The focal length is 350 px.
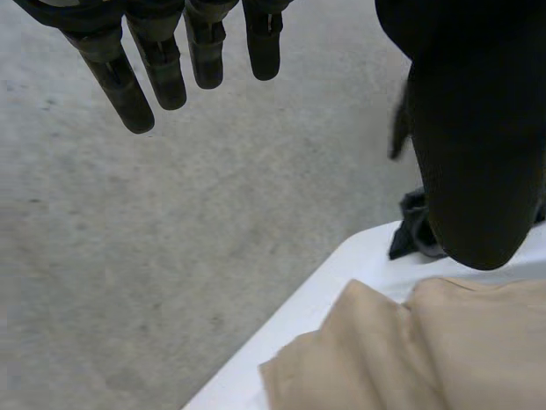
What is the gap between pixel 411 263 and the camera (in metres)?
0.565

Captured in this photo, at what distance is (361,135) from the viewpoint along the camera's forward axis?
110.5 cm

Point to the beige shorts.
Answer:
(424, 356)

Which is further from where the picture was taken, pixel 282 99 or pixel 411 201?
pixel 282 99

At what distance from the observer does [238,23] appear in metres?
0.935

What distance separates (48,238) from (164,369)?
0.955 ft

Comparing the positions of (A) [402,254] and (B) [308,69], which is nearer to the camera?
(A) [402,254]

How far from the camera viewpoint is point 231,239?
73.7 centimetres

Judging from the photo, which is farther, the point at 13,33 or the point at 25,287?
the point at 13,33

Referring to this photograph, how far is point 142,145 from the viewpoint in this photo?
26.97 inches

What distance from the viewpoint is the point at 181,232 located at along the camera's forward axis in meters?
0.678

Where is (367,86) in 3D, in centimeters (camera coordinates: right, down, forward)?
(32.8, -41.3, 120.5)

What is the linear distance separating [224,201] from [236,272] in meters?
0.153

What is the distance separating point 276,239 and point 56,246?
43.5cm

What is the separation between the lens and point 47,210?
0.562m

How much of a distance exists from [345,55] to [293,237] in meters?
0.717

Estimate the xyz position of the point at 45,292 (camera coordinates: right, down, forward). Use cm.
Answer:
(-35.1, 13.5, 52.8)

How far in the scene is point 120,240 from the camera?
24.02 inches
